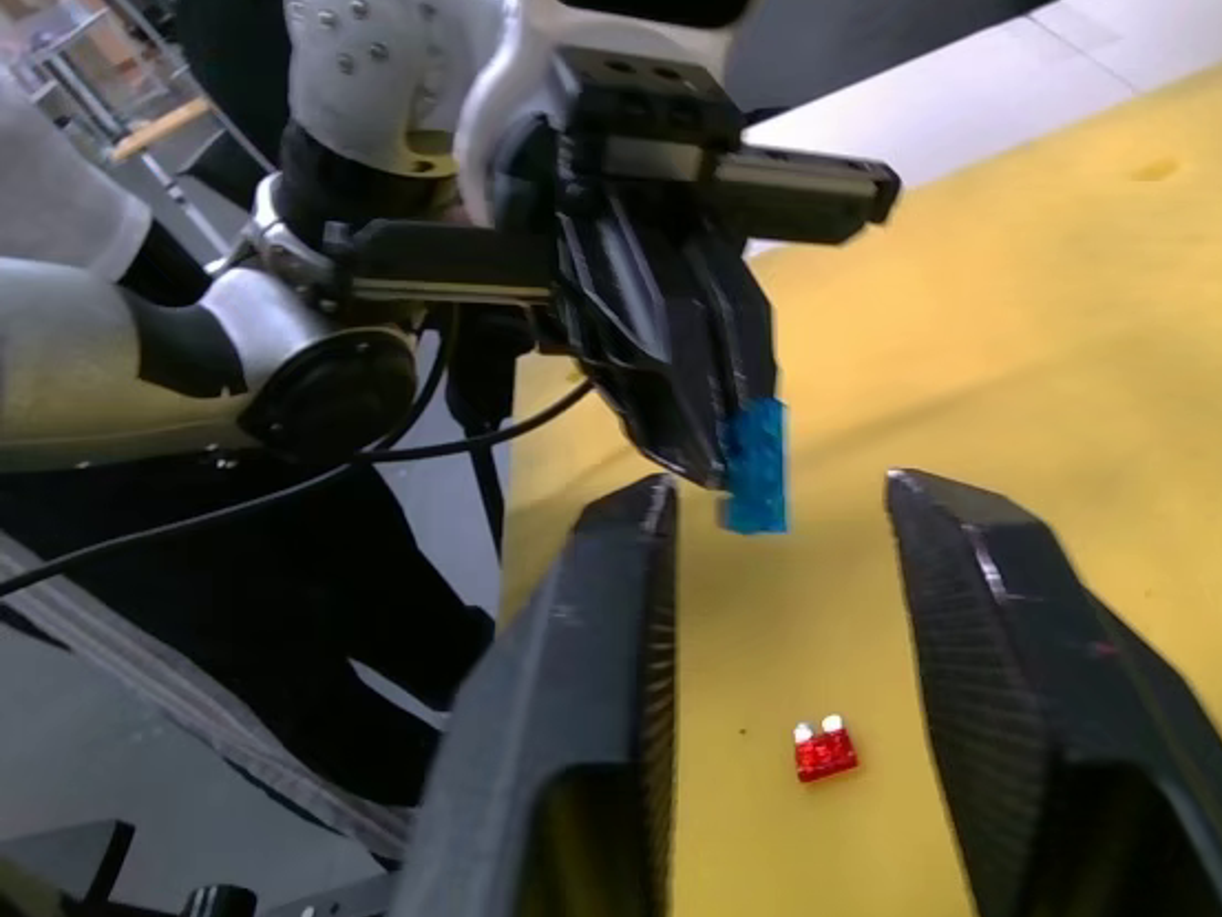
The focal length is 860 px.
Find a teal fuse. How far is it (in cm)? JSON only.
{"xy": [752, 465], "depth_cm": 12.6}
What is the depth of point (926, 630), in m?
0.087
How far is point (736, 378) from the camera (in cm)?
13.1
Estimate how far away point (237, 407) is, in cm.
30.4
